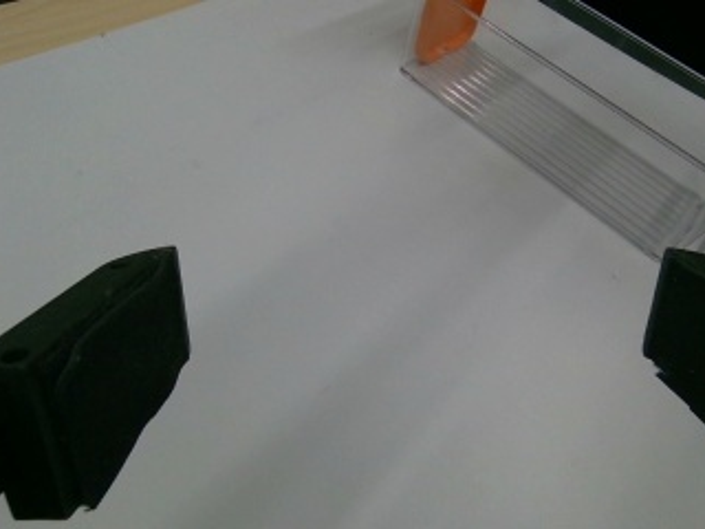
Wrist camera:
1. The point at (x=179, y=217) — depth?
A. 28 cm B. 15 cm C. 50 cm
A
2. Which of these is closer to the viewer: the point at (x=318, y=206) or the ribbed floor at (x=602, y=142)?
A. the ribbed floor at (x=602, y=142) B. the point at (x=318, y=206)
B
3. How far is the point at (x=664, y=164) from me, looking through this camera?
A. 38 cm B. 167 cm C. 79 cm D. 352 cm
A
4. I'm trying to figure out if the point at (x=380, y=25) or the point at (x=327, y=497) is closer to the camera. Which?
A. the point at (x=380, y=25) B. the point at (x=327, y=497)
B
